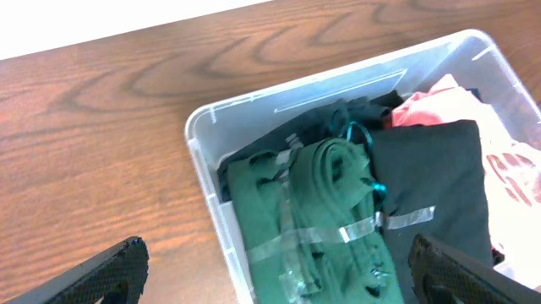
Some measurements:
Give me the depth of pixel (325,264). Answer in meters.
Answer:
Depth: 0.246 meters.
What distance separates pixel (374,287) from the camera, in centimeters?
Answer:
It's roughly 24.3 centimeters from the lens.
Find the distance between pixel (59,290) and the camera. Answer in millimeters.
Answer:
Maybe 61 millimeters.
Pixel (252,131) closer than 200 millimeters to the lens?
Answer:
No.
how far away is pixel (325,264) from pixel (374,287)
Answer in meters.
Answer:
Best guess: 0.047 meters.
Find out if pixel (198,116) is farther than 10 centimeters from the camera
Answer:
Yes.
